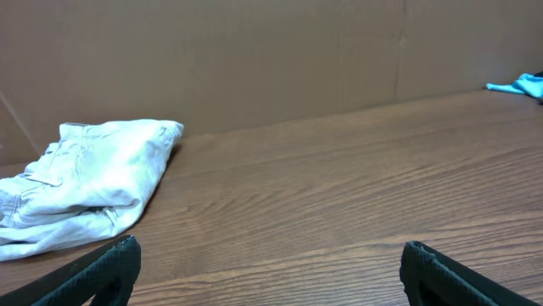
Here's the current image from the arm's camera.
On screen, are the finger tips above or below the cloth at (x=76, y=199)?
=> below
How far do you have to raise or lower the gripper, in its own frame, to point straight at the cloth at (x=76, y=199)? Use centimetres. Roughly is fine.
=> 14 cm down
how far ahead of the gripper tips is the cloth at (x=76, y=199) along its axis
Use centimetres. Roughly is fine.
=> 22 cm
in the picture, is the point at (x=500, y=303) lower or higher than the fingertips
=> lower
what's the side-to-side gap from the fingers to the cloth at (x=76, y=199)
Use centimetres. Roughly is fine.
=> 25 cm left
